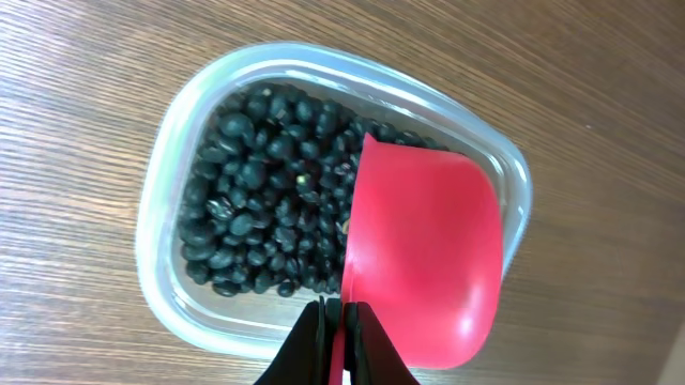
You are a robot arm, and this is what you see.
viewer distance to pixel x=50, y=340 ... 175 mm.
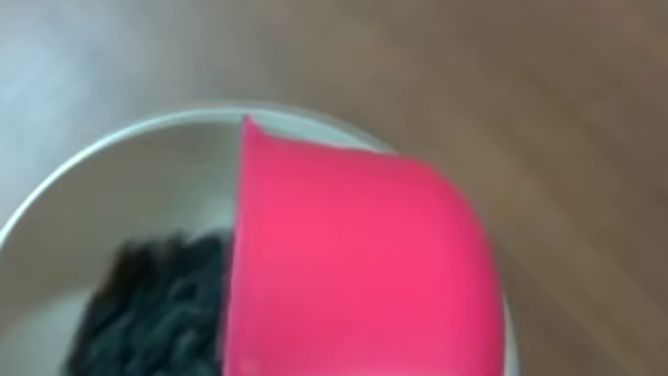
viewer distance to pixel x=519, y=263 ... 351 mm.
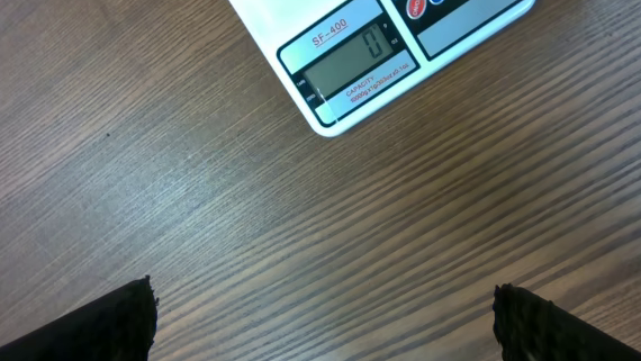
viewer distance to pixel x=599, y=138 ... 213 mm.
